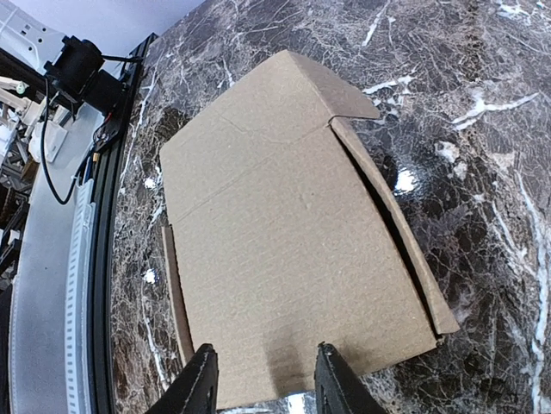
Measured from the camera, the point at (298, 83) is 14 centimetres away.
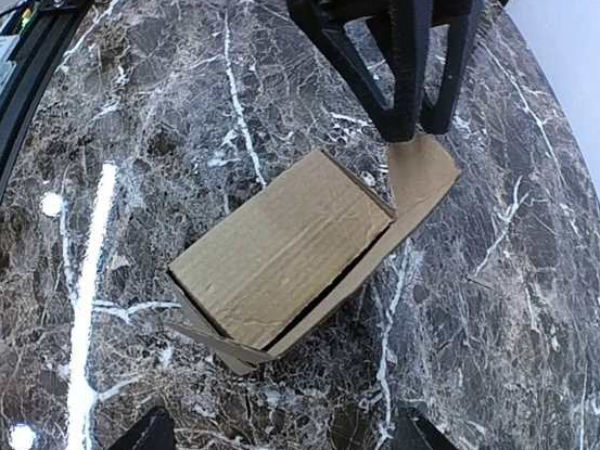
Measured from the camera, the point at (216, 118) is 33 centimetres away.
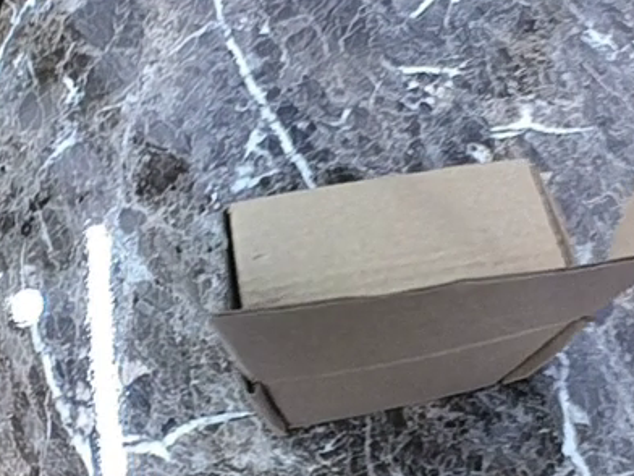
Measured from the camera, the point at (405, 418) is 24 centimetres away.
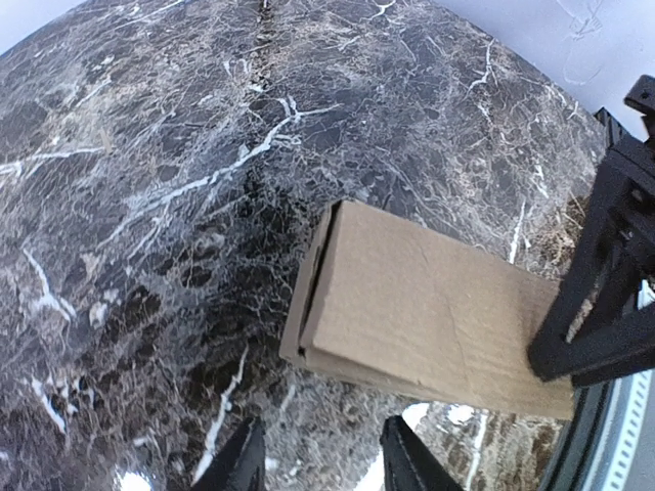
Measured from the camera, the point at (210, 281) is 21 centimetres away.
